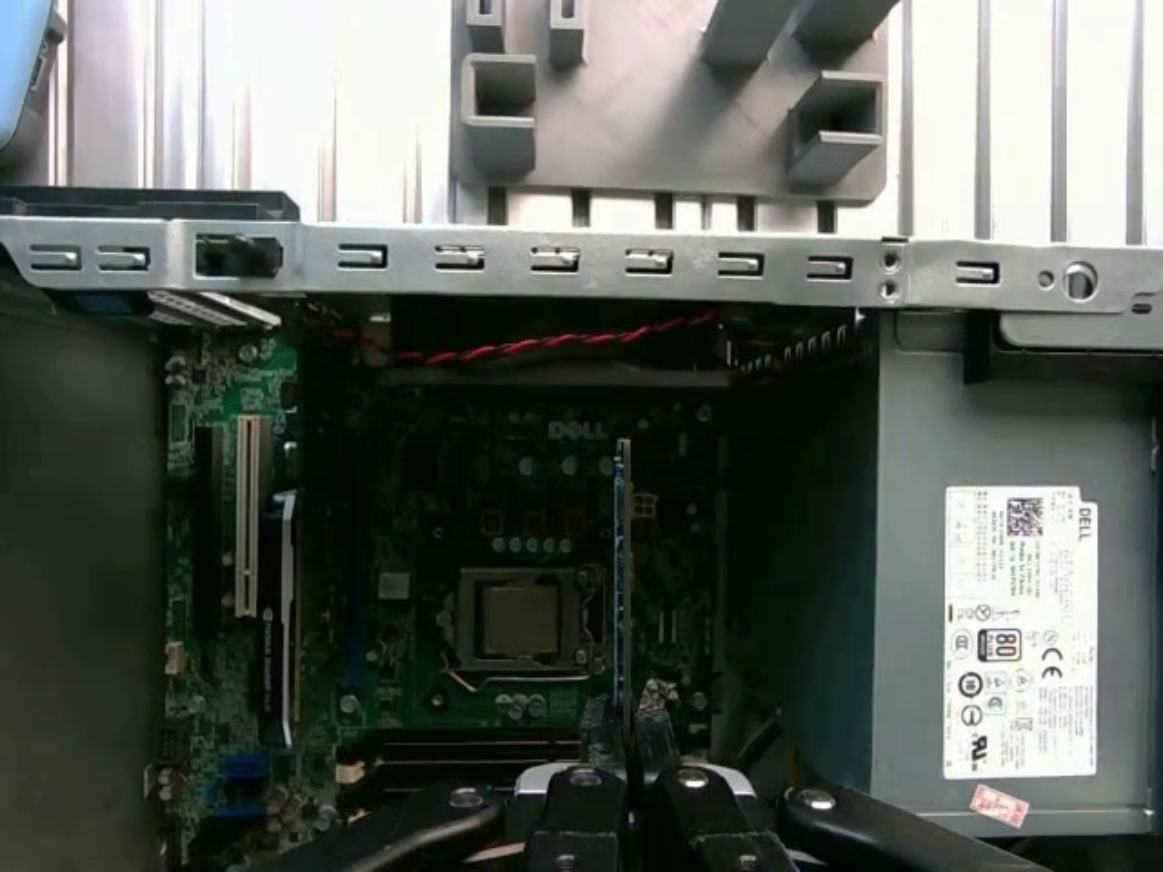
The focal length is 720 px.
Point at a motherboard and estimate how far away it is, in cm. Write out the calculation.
Position in the image: (393, 582)
Edges: (168, 600), (714, 623)
Apparent size = √((714 - 168)² + (623 - 600)²) = 546 px
Actual size ≈ 24.4 cm
Depth = focal length × actual size / apparent size = 720 × 24.4 / 546 = 32.2 cm
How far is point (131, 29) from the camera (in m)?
0.326
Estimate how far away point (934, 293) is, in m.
0.176
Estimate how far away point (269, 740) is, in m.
0.252
